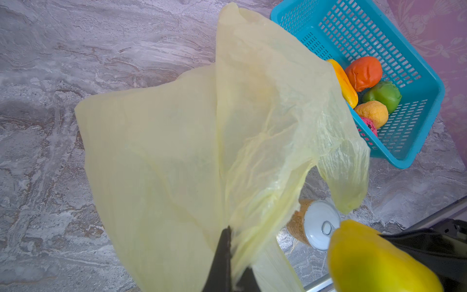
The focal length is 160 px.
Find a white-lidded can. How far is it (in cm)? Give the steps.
Location: (312, 225)
Edge pixels: (304, 243), (325, 201)
Size in pixels = sqrt((325 - 304)^2 + (243 - 201)^2) = 47 px
Physical size: about 7.4 cm
Distance = focal length * physical size / size in pixels = 160 * 7.4 / 47 = 25.2 cm
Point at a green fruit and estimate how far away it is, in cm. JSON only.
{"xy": [383, 92], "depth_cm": 37.6}
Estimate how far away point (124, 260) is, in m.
0.239
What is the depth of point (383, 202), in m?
0.382
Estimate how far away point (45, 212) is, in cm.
23.9
